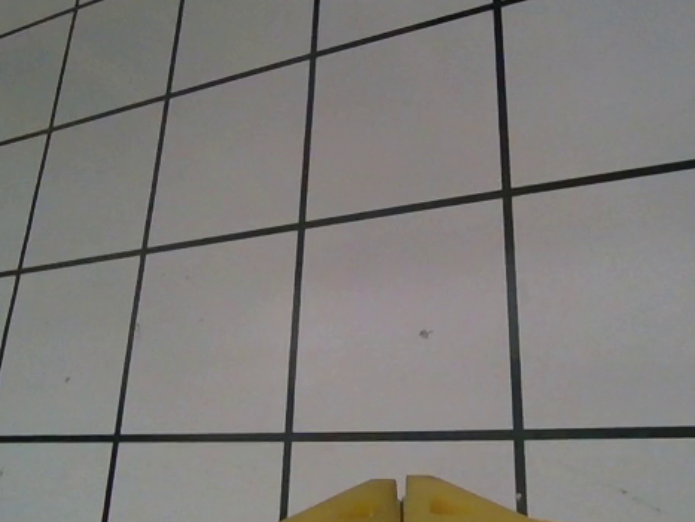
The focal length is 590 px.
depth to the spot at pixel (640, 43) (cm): 24.4
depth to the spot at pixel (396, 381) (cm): 24.1
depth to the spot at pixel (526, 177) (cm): 24.6
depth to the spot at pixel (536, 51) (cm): 26.5
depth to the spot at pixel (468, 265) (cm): 24.4
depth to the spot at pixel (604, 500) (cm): 19.2
